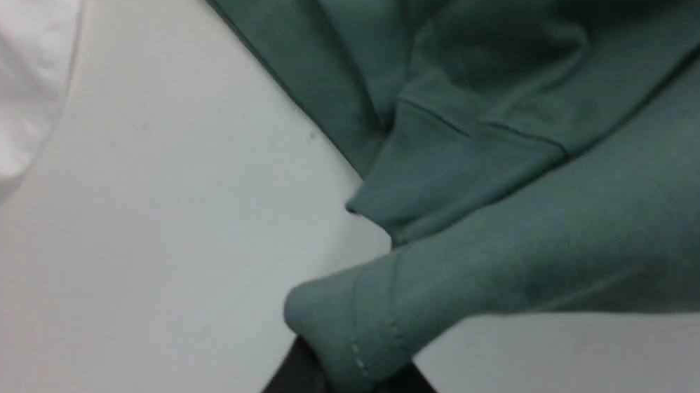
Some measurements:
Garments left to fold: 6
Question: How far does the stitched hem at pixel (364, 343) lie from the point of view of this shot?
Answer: Approx. 0.101 m

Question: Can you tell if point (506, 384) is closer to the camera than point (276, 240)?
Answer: Yes

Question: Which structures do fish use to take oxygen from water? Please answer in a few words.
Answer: Their gills

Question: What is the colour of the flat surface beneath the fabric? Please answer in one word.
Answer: White

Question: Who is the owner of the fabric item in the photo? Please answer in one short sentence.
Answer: The photo does not show who owns it, so I cannot tell.

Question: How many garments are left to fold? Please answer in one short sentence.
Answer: There are 6 garments left to fold.

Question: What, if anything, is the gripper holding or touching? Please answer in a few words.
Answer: Stitched edge of green fabric

